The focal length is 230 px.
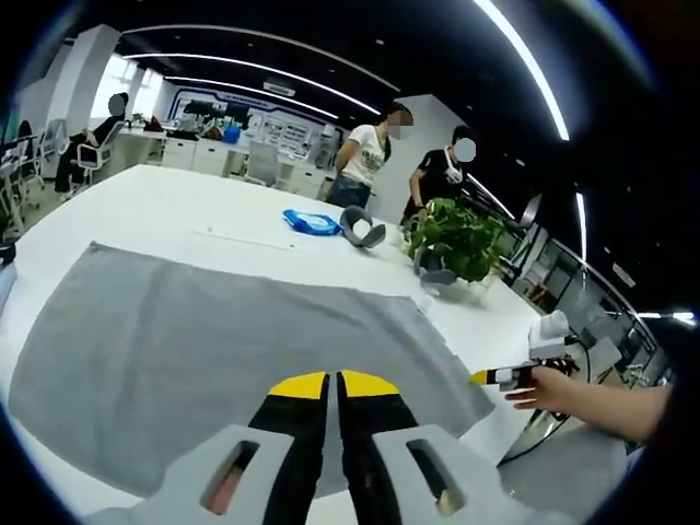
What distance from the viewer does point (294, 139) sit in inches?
203.99

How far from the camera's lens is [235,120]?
14.620 ft

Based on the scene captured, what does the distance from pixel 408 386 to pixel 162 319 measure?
34.8 cm

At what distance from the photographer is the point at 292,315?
0.343m

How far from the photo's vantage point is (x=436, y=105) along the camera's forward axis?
8.936 ft

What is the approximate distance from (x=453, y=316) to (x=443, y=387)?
11.71 inches

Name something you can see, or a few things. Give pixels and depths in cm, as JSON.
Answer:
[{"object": "blue pack", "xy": [312, 224], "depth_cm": 69.0}, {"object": "grey towel", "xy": [219, 339], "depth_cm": 24.5}, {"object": "white table", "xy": [164, 208], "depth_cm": 45.3}, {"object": "potted plant", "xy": [454, 243], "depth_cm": 68.7}]

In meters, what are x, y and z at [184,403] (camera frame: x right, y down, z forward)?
(-0.151, 0.131, 0.155)

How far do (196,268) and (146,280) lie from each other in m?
0.095

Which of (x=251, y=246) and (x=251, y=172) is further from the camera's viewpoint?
(x=251, y=172)

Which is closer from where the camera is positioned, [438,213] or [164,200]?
[164,200]

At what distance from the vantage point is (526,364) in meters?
0.257

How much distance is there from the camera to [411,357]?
1.186 ft

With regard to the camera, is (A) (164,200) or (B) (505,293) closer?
(A) (164,200)

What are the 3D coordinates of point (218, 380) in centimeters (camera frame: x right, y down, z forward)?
(-13.0, 12.0, 19.9)

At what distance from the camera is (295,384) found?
0.089 m

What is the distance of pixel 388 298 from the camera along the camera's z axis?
0.521 m

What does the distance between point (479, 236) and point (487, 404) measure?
20.56 inches
